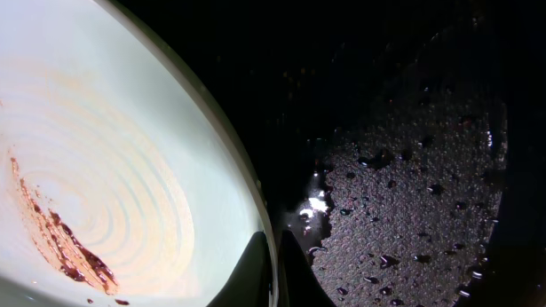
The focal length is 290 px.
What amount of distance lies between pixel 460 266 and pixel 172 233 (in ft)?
0.36

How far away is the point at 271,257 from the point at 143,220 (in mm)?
61

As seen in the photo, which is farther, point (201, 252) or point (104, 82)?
point (201, 252)

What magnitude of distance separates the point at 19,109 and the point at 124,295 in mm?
93

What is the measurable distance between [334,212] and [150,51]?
79mm

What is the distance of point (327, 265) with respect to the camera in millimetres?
118

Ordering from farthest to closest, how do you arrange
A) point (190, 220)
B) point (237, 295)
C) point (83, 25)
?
point (190, 220) > point (83, 25) > point (237, 295)

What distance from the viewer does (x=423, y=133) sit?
0.273ft

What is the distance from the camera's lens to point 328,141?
8.9 centimetres

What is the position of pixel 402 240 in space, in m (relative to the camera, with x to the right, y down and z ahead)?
(0.047, 0.031, 0.105)

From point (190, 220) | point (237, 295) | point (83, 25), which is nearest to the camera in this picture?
point (237, 295)

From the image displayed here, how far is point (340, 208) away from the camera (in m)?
0.10

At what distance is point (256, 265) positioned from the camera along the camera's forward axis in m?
0.07

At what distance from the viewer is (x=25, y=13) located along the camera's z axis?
0.08m

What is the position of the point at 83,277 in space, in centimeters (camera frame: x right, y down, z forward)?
(-8.8, 5.8, 13.3)

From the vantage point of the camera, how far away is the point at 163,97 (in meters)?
0.09

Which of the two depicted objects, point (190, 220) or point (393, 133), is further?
point (190, 220)

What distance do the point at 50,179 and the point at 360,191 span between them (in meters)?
0.12

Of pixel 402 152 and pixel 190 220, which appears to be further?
pixel 190 220

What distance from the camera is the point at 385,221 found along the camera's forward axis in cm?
10.2

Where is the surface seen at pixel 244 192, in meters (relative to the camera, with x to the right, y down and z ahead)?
(-0.010, 0.013, 0.099)

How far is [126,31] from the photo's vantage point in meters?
0.08

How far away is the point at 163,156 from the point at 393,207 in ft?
0.26
